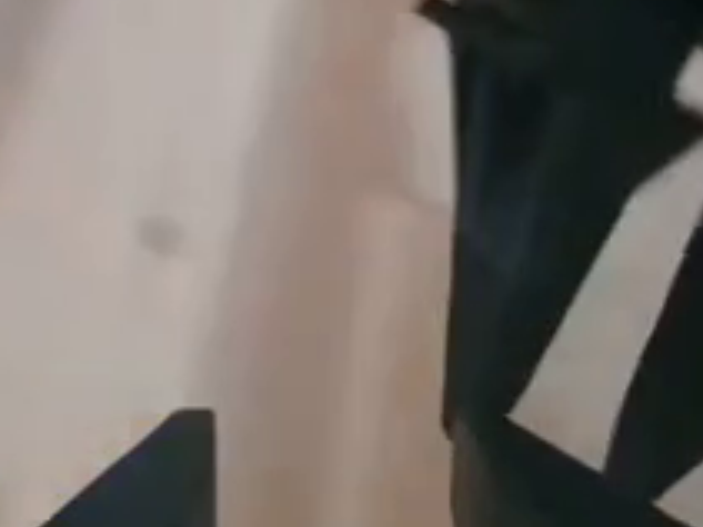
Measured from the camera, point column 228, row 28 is 34.0cm away.
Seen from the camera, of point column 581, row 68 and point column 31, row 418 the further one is point column 31, row 418.
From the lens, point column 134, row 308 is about 27.6cm away.
